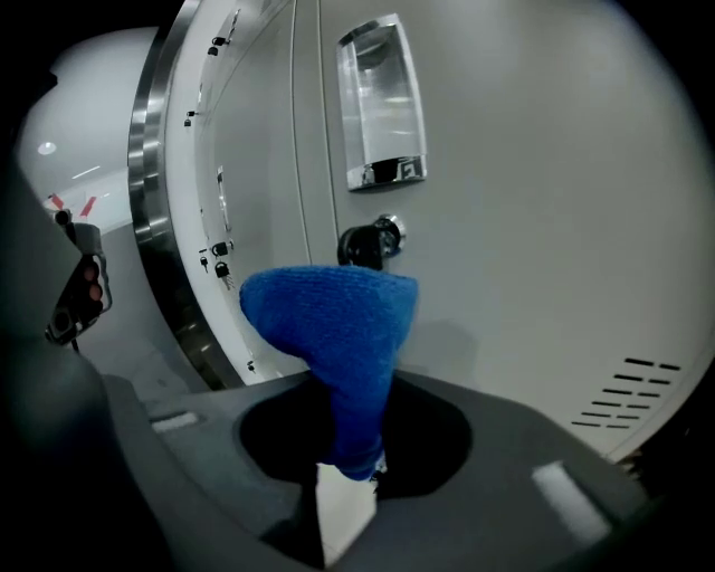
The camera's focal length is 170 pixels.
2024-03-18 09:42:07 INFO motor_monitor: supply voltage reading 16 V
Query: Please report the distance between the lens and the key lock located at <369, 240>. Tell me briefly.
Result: That's 9 cm.
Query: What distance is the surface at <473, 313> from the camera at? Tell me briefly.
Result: Its depth is about 7 cm.
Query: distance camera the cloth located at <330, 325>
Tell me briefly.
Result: The depth is 6 cm.
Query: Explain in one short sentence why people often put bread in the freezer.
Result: Freezing bread slows staling and mould, so it keeps for longer.
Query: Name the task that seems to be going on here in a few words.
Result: Possibly wiping a locker door
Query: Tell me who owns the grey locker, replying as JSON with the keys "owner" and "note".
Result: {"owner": null, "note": "The photo can't show who owns the locker."}
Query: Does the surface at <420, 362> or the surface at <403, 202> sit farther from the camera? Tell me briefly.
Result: The surface at <420, 362> is farther.
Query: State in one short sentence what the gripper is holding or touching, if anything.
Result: The gripper is holding a blue, towel-like cloth.
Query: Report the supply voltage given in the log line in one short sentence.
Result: The logged supply voltage is 16 V.
